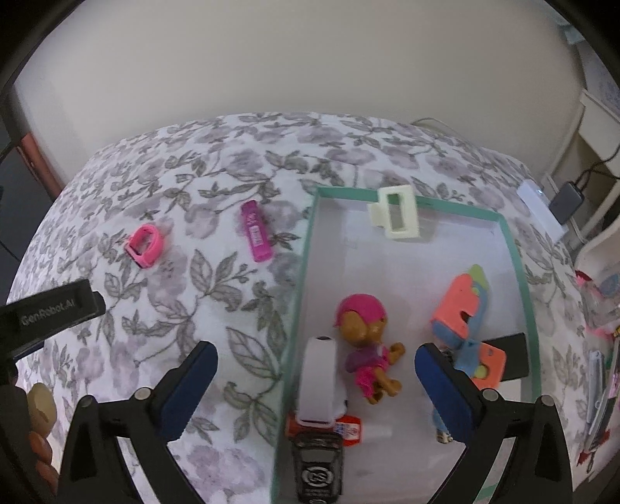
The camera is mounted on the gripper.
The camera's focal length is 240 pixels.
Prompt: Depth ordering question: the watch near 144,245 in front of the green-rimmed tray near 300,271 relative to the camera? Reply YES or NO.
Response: NO

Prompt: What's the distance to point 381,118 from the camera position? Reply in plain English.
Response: The depth of point 381,118 is 0.396 m.

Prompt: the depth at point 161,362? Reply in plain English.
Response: Relative to the camera, point 161,362 sits at a depth of 0.182 m.

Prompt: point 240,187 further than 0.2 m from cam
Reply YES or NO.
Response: YES

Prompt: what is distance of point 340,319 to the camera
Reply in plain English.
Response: Point 340,319 sits 0.170 m from the camera.

